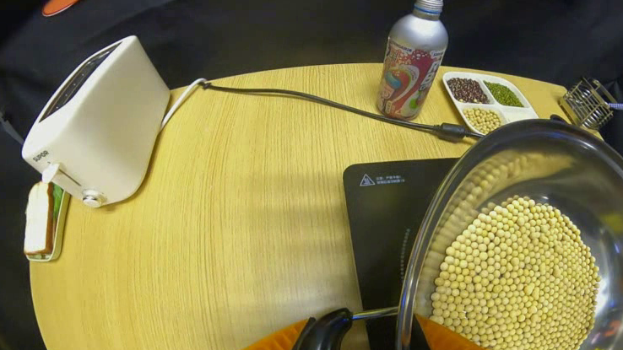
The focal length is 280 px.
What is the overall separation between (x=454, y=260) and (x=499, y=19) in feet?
1.829

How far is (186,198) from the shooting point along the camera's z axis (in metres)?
0.297

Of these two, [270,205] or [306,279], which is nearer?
[306,279]

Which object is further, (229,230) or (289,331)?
(229,230)

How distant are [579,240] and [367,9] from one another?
1.590 ft

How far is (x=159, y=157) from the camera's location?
1.116ft

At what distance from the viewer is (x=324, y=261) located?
0.238 meters

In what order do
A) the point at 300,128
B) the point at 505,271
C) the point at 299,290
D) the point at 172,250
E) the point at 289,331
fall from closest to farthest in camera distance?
the point at 289,331 < the point at 505,271 < the point at 299,290 < the point at 172,250 < the point at 300,128

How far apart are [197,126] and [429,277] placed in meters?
0.359

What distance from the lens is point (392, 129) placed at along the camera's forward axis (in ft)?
1.055

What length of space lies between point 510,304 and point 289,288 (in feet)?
0.616

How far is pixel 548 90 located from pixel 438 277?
522 millimetres

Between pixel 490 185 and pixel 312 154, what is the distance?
199 mm

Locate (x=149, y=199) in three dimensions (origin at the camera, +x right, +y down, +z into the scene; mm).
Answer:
(-211, 26, 303)

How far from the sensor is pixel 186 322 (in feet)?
0.706

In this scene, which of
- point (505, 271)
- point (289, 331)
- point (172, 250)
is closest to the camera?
point (289, 331)

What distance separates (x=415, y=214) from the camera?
0.202 metres

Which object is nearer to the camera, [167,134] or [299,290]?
[299,290]

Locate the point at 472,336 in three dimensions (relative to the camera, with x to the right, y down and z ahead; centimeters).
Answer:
(10.2, 12.1, 12.5)

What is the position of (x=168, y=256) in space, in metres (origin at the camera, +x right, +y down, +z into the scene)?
(-0.164, 0.093, 0.258)

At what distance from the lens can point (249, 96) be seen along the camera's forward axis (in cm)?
38.8

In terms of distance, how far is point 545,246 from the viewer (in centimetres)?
14.6

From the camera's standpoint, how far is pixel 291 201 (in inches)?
10.99
